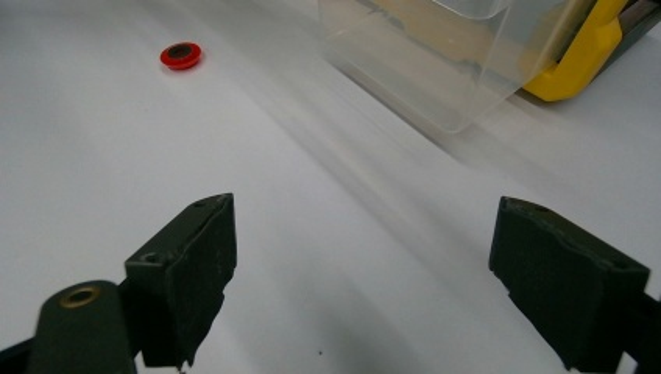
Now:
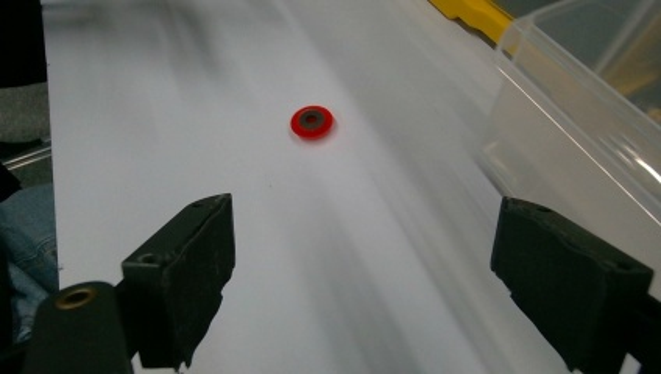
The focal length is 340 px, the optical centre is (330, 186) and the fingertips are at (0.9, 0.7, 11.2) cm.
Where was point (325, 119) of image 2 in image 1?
[193, 51]
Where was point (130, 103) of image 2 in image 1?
out of view
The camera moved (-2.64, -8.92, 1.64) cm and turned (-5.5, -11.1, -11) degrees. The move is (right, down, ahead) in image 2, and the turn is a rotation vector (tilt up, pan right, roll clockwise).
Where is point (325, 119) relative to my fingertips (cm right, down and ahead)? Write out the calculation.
In image 1: (193, 51)
Lens distortion: small
Without the rotation = (193, 51) rotated by (5.5, 11.1, 11) degrees = (291, 2)
Disparity in y = 2 - 119 = -117 px
Pixels from centre = 2 - 186 = -184 px
Depth = (focal length × move down - pixels from centre × move ahead) / disparity = (340 × (-8.92) - (-184) × 1.64) / (-117) = (-3032.8 - (-301.76)) / (-117) = -2731.04 / (-117) = 23.3 cm
Right of the camera = (x - centre x) × depth / focal length = (325 - 330) × 23.3 / 340 = -0.3 cm
Down from the camera = (y - centre y) × depth / focal length = (119 - 186) × 23.3 / 340 = -4.6 cm
From the fingertips = (right, down, depth) - fingertips = (-0.3, -4.6, 23.3) - (0.9, 0.7, 11.2) = (-1.2, -5.3, 12.1) cm
Between the fingers? no
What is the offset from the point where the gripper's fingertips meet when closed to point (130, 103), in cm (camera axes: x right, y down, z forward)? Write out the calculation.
In image 1: out of view, so can't triangulate
Estimated depth ≈ 26.9 cm
Right of the camera ≈ -16.0 cm
Down from the camera ≈ -6.7 cm
From the fingertips = (right, down, depth) - fingertips = (-16.0, -6.7, 26.9) - (0.9, 0.7, 11.2) = (-16.9, -7.4, 15.7) cm
Between the fingers? no
